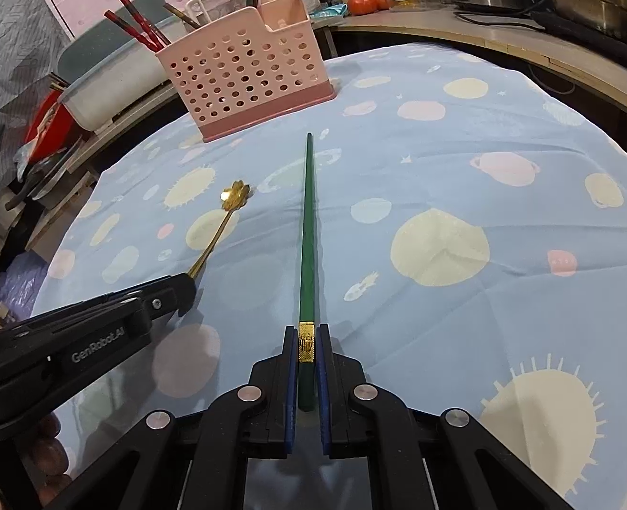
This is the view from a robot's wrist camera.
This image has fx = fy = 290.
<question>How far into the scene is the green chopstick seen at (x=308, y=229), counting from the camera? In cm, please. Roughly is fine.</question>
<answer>18 cm, roughly.</answer>
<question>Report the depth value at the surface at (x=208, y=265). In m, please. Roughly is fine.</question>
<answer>I'd say 0.20 m.</answer>
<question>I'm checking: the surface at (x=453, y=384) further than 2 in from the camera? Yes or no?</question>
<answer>Yes</answer>
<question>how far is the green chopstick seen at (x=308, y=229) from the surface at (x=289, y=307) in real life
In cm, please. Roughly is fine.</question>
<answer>I'd say 5 cm.</answer>
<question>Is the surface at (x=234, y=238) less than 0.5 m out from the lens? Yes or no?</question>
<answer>Yes</answer>
